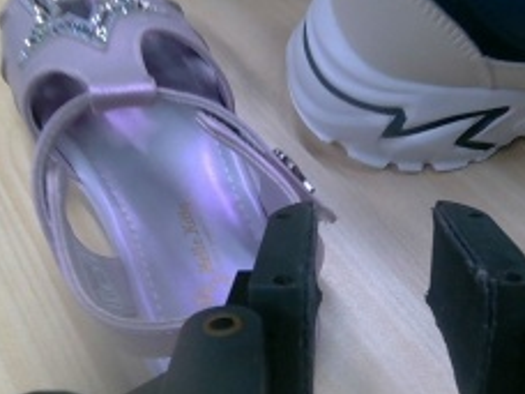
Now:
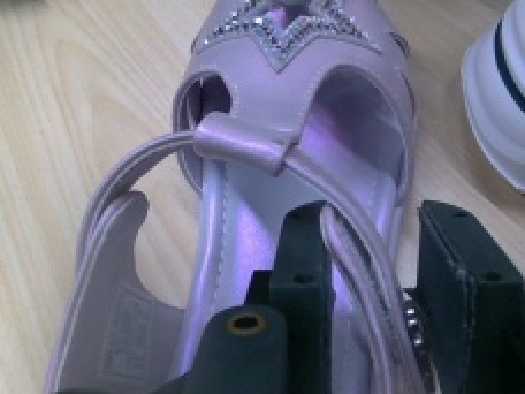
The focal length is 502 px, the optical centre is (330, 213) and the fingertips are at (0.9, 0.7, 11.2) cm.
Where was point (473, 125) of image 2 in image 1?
[291, 93]
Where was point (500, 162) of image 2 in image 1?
[309, 120]
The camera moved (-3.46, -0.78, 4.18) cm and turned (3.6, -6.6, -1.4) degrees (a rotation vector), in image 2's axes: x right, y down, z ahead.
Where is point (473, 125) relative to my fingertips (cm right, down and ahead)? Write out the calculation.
Match in image 1: (291, 93)
Lens distortion: small
With the camera's turn undone = (291, 93) rotated by (-3.6, 6.6, 1.4) degrees = (352, 126)
Disparity in x = 352 - 473 = -121 px
Pixels from centre = 352 - 330 = 22 px
Depth = (focal length · move right - pixels from centre · move ahead) / disparity = (502 · (-3.46) - 22 · 4.18) / (-121) = (-1736.92 - 91.96) / (-121) = -1828.88 / (-121) = 15.1 cm
Right of the camera = (x - centre x) · depth / focal length = (473 - 330) · 15.1 / 502 = 4.3 cm
Down from the camera = (y - centre y) · depth / focal length = (125 - 213) · 15.1 / 502 = -2.6 cm
From the fingertips = (right, down, depth) - fingertips = (4.3, -2.6, 15.1) - (0.9, 0.7, 11.2) = (3.4, -3.3, 3.9) cm
Between the fingers? no
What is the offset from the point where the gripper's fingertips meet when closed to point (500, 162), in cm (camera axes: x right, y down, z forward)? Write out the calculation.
Match in image 1: (309, 120)
Lens distortion: small
With the camera's turn undone = (309, 120) rotated by (-3.6, 6.6, 1.4) degrees = (369, 152)
Disparity in x = 369 - 500 = -131 px
Pixels from centre = 369 - 330 = 39 px
Depth = (focal length · move right - pixels from centre · move ahead) / disparity = (502 · (-3.46) - 39 · 4.18) / (-131) = (-1736.92 - 163.02) / (-131) = -1899.94 / (-131) = 14.5 cm
Right of the camera = (x - centre x) · depth / focal length = (500 - 330) · 14.5 / 502 = 4.9 cm
Down from the camera = (y - centre y) · depth / focal length = (162 - 213) · 14.5 / 502 = -1.5 cm
From the fingertips = (right, down, depth) - fingertips = (4.9, -1.5, 14.5) - (0.9, 0.7, 11.2) = (4.0, -2.2, 3.3) cm
Between the fingers? no
